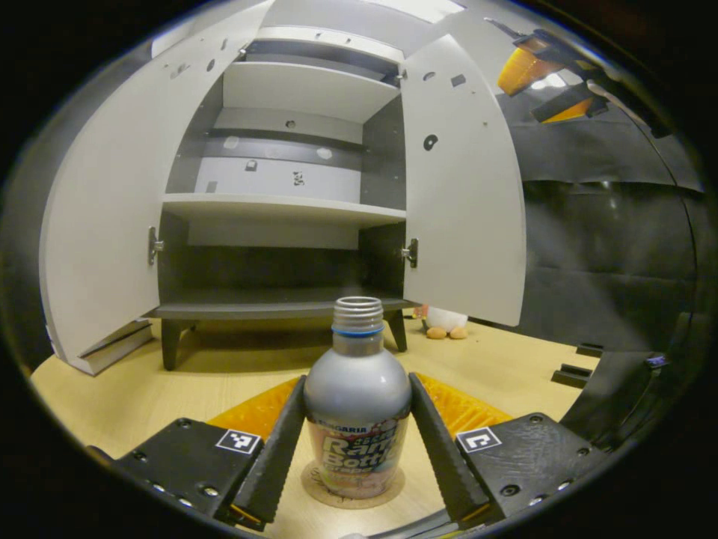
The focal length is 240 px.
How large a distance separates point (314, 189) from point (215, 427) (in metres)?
0.66

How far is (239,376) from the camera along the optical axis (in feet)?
1.07

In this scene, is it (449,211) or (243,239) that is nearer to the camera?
(449,211)

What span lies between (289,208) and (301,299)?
191 millimetres

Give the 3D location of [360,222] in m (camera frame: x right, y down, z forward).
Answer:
(0.004, -0.120, 0.532)

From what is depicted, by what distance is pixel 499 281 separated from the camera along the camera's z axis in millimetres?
276

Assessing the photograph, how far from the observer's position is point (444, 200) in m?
0.37

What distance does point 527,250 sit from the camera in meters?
0.83

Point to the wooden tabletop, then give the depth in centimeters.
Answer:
(182,385), 25.1 centimeters

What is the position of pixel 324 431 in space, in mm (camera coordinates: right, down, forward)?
(-18, 94, 95)

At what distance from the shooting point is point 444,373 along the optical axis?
1.230 ft

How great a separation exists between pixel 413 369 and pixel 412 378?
30.5 cm

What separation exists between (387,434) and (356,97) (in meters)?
0.78

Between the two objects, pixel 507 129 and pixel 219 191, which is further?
pixel 219 191

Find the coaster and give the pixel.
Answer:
(354, 502)

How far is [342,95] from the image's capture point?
0.51m

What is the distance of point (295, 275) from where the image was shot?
0.60m

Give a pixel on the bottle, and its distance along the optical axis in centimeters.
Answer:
(357, 408), 9.3 centimeters

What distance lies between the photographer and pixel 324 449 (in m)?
0.10

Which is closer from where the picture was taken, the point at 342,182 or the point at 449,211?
the point at 449,211
